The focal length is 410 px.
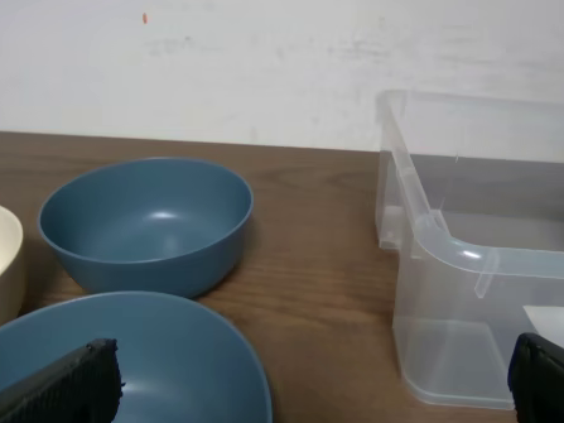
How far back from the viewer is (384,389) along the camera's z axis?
0.27m

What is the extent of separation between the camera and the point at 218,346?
248 mm

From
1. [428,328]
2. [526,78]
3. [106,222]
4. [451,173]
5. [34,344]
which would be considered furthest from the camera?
[526,78]

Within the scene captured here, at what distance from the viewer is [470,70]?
530 millimetres

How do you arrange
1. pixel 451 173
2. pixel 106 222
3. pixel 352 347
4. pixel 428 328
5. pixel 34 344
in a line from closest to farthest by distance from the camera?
pixel 428 328
pixel 34 344
pixel 352 347
pixel 106 222
pixel 451 173

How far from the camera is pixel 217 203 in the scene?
40.1 cm

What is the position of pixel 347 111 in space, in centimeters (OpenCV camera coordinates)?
(9.3, -14.0, 57.1)

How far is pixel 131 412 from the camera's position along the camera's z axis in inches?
9.94

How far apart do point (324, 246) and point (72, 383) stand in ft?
1.08

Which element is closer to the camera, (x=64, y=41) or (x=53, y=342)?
(x=53, y=342)

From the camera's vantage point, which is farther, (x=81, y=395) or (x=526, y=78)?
(x=526, y=78)

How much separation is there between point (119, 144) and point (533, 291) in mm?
553

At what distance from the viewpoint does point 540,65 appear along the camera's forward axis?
519mm

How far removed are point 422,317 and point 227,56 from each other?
0.44 m

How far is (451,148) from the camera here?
16.62 inches

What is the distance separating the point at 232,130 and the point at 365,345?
0.39m

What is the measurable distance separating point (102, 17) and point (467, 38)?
467 mm

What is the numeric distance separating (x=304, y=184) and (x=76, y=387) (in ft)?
1.43

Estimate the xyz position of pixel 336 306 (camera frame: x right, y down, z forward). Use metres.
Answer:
(0.045, 0.078, 0.334)

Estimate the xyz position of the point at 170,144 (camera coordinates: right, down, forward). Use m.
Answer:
(-0.158, -0.096, 0.597)

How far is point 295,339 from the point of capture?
304mm

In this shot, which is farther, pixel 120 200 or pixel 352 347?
pixel 120 200

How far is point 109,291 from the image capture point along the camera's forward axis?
0.993ft
